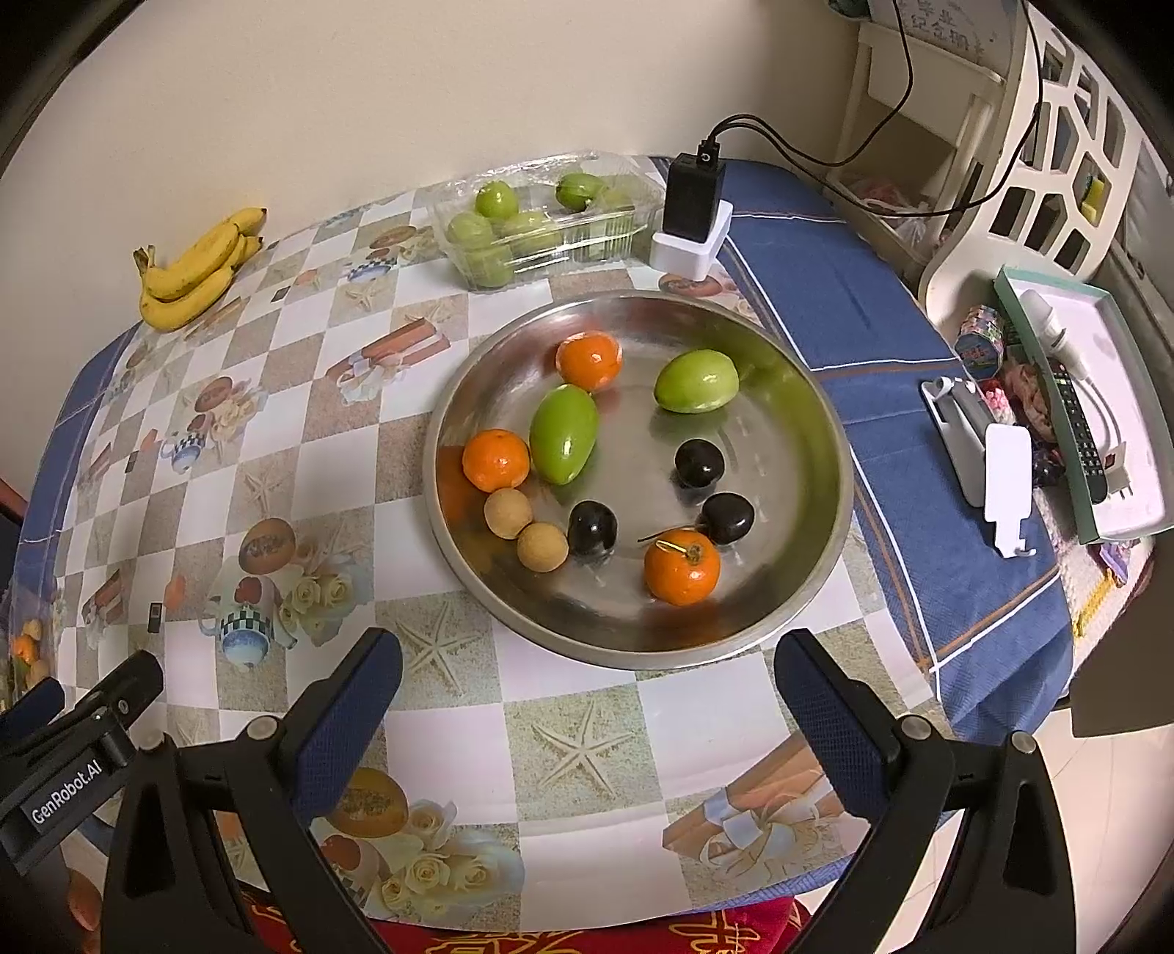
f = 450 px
Q: will need to grip the orange at (x=495, y=461), how wide is it
(A) 0.015 m
(B) 0.023 m
(C) 0.036 m
(D) 0.010 m
A: C
Q: Estimate the distance from the camera to the metal bowl.
(A) 0.156 m
(B) 0.255 m
A: B
Q: Give the depth of the orange at (x=495, y=461) relative to the camera.
(A) 0.416 m
(B) 0.125 m
(C) 0.228 m
A: C
